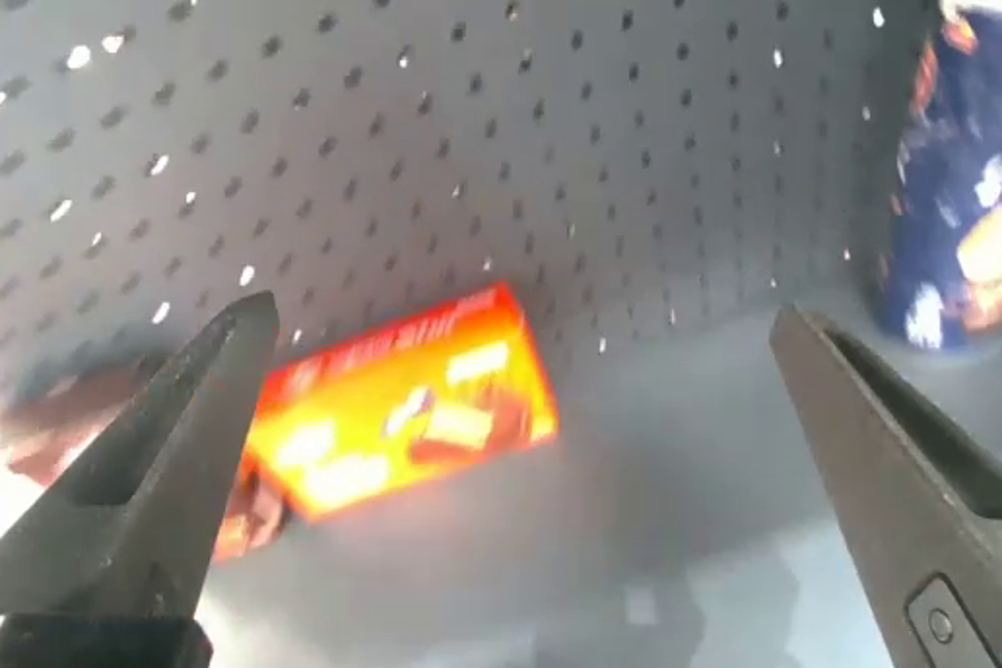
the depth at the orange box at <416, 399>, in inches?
13.8

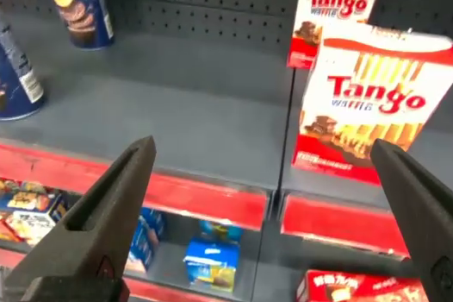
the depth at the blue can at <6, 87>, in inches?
12.0

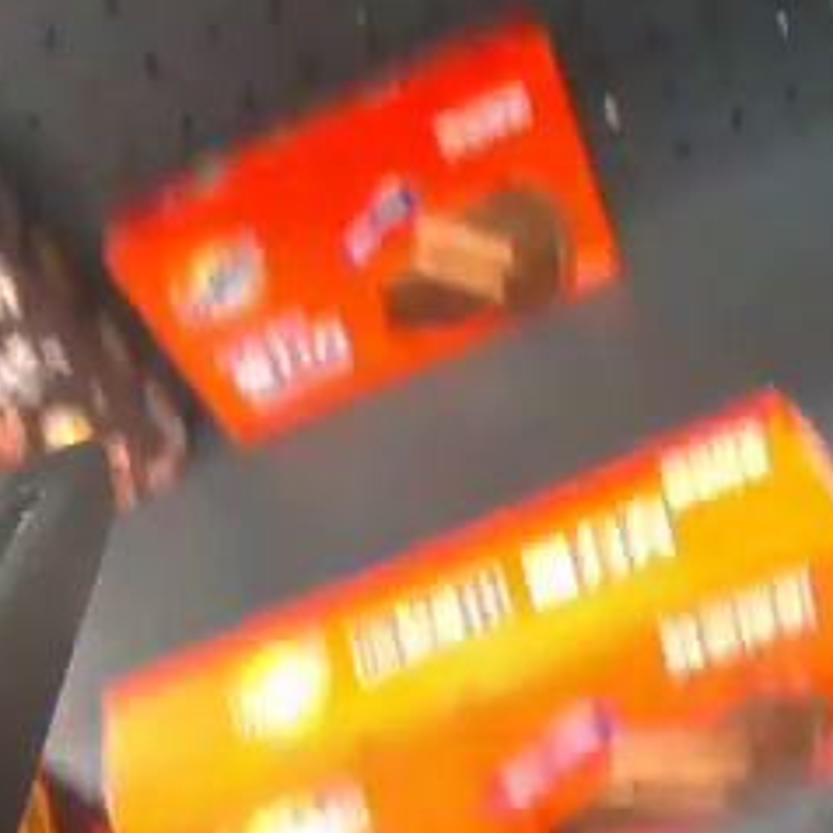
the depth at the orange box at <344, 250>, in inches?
16.0

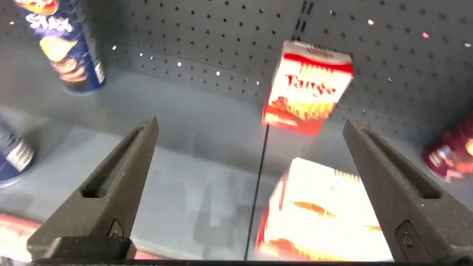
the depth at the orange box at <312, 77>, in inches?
14.3

